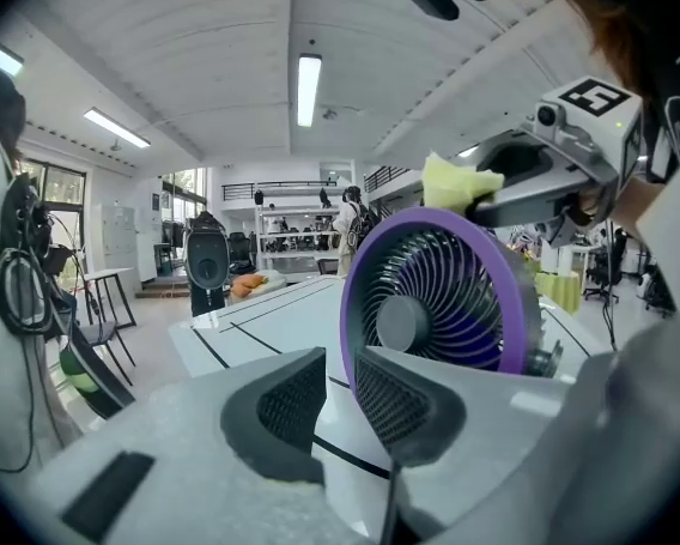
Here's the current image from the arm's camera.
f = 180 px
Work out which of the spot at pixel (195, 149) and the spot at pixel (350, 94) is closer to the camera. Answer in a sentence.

From the camera's viewpoint, the closer of the spot at pixel (195, 149) and the spot at pixel (350, 94) is the spot at pixel (350, 94).

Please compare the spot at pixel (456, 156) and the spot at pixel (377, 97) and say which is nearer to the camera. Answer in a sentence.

Looking at the spot at pixel (456, 156) and the spot at pixel (377, 97), what sits nearer the lens is the spot at pixel (377, 97).

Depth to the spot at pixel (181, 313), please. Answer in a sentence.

Looking through the camera, the spot at pixel (181, 313) is about 2.12 metres away.

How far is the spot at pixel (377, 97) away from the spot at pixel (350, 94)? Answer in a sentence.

The spot at pixel (377, 97) and the spot at pixel (350, 94) sit about 0.40 metres from each other.

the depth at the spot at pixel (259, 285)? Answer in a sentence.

The z-distance from the camera to the spot at pixel (259, 285) is 2.61 metres.

